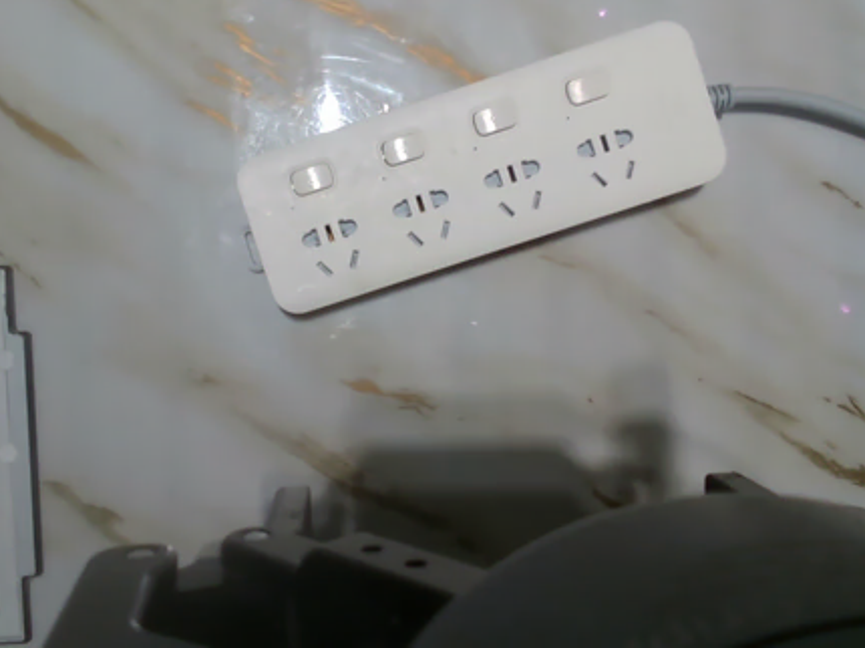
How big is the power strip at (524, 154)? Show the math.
Actual size ≈ 20.5 cm
Edges: (256, 241), (706, 95)
Size in pixels = √((706 - 256)² + (241 - 95)²) = 473 px
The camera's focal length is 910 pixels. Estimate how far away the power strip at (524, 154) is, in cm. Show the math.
Distance = focal length · actual size / size in pixels = 910 · 20.5 / 473 = 39.4 cm
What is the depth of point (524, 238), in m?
0.40
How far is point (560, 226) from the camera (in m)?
0.40
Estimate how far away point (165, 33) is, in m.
0.42
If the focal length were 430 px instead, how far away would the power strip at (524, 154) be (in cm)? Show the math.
Distance = focal length · actual size / size in pixels = 430 · 20.5 / 473 = 18.6 cm
